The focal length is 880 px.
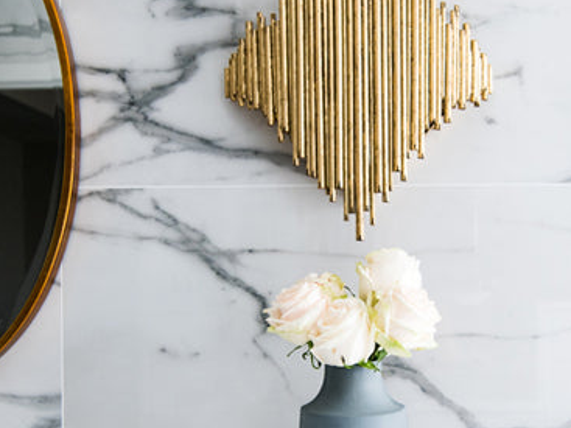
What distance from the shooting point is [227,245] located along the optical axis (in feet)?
3.80

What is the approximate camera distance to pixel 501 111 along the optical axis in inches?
44.5

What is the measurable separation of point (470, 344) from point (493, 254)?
0.12 meters

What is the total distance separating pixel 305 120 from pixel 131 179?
0.80 ft

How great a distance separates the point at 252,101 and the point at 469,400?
0.48 metres

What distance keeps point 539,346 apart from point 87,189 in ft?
2.06

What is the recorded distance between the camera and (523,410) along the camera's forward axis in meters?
1.12

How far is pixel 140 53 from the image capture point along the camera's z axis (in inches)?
46.6

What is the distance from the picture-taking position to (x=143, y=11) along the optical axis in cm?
118

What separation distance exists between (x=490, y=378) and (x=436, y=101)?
0.37 meters

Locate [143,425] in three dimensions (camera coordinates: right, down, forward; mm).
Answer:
(-183, 280, 1163)

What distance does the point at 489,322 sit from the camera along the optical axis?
1126mm

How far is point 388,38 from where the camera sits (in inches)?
43.8

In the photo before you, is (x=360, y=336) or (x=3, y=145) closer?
(x=360, y=336)

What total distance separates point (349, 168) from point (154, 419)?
417 millimetres

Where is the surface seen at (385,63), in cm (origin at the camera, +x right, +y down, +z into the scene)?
(13, -19, 111)

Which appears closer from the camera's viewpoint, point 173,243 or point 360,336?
point 360,336

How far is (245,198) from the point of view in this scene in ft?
3.81

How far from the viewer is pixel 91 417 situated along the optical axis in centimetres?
117

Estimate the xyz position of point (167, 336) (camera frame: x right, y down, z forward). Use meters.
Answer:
(-0.15, 0.16, 1.16)

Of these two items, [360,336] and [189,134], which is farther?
[189,134]
